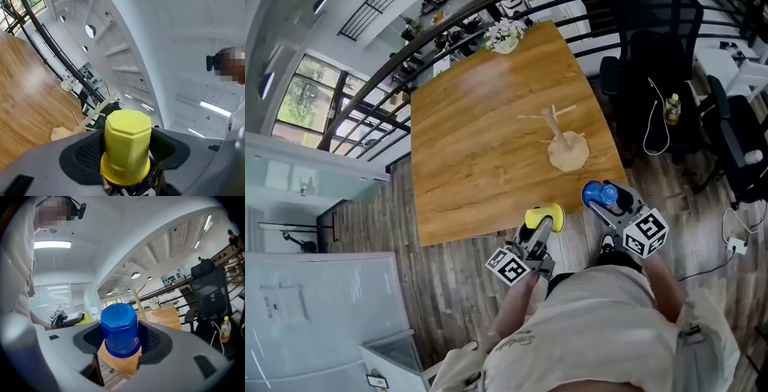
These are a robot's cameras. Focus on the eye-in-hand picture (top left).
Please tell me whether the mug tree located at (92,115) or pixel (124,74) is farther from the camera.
My answer is pixel (124,74).
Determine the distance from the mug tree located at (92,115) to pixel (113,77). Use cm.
About 767.1 centimetres.
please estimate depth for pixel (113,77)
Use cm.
It's about 759.1 centimetres away.
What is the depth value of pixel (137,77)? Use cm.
The depth is 498.3 centimetres.
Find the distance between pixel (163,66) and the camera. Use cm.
It's 197.2 centimetres away.
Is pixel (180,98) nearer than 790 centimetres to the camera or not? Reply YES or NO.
YES.
